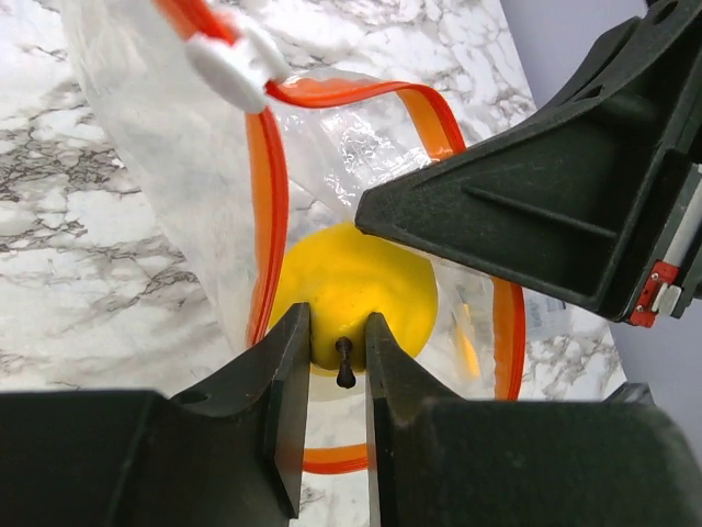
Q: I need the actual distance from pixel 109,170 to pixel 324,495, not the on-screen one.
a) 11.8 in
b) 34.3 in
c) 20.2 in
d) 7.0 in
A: a)
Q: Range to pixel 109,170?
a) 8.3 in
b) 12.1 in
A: b)
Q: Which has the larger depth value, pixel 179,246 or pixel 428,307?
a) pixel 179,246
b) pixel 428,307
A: a)
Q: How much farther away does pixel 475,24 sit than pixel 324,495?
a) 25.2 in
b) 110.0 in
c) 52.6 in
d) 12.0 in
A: d)
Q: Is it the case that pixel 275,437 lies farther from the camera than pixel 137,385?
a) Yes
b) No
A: b)
